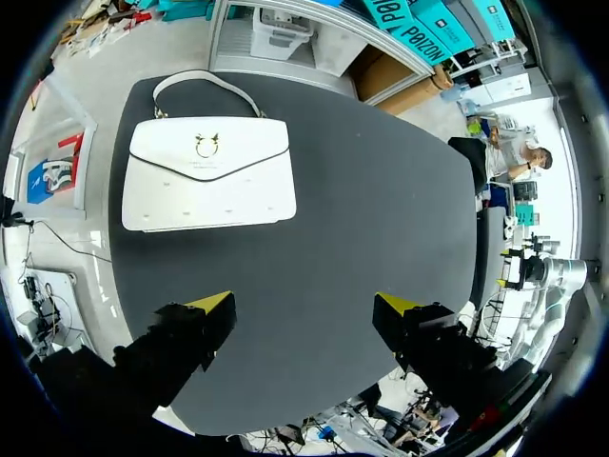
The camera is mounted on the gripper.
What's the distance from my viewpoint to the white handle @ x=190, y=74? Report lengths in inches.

about 8.0 in

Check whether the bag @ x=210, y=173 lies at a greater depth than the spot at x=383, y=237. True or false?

false

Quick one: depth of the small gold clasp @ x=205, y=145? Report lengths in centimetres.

about 18.4 cm

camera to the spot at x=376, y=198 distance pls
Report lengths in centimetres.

about 36.7 cm

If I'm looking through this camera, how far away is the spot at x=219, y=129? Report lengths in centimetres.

about 19.2 cm

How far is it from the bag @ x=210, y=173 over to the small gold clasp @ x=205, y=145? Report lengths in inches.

about 1.3 in

